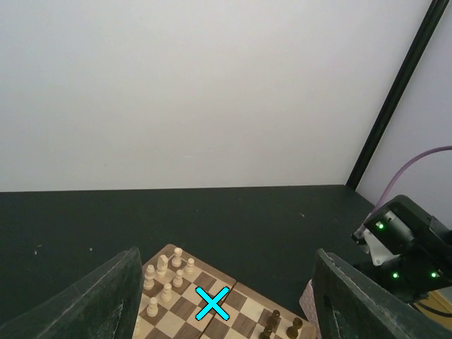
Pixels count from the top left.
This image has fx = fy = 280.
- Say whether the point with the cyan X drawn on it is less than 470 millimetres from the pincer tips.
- Yes
